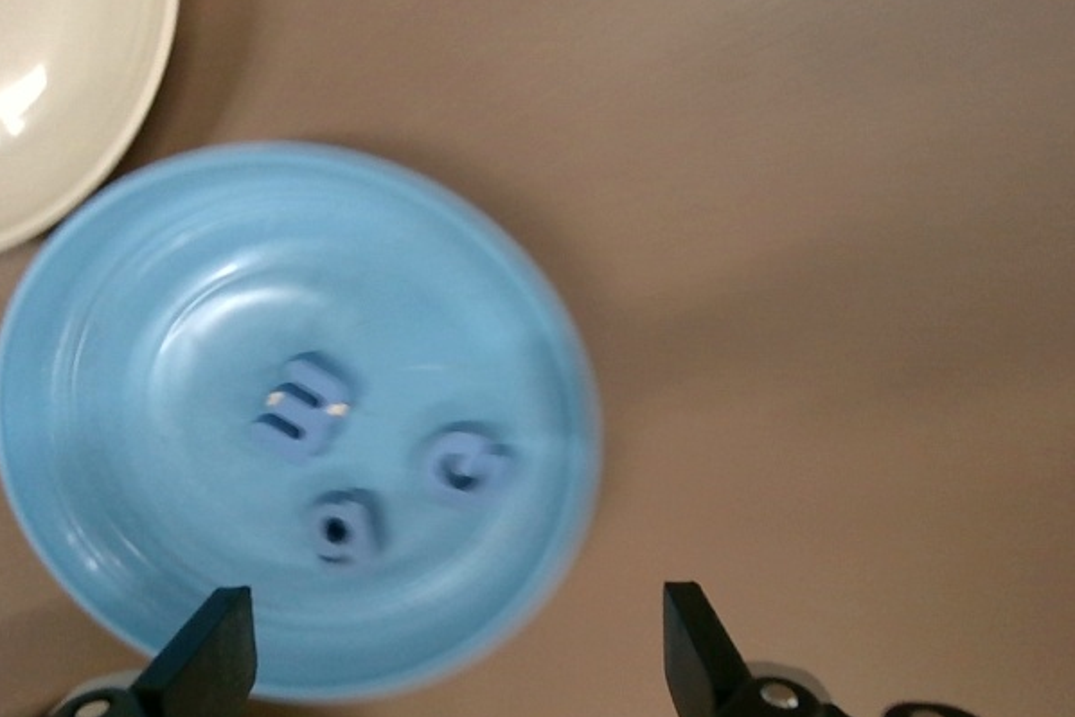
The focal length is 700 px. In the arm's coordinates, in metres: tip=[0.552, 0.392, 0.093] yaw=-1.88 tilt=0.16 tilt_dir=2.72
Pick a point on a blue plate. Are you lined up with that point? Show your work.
Blue plate: pixel (286, 376)
Spot straight below the gripper: (475, 443)
Gap right in the picture ≈ -0.067 m
Gap up in the picture ≈ 0.024 m
Picture right, in the arm's axes = (cos(yaw), sin(yaw)) = (cos(-1.88), sin(-1.88)) = (-0.304, -0.953)
Picture up, in the arm's axes = (-sin(yaw), cos(yaw)) = (0.953, -0.304)
Move = gap right × picture right + gap up × picture up = -0.067 × (-0.304, -0.953) + 0.024 × (0.953, -0.304) = (0.043, 0.057) m
Goal = tip + move = (0.552, 0.392) + (0.043, 0.057) = (0.595, 0.449) m
Distance to move = √(0.043² + 0.057²) = 0.071 m
Lined up (within 0.02 m)? 0.071 ≥ 0.02, so no
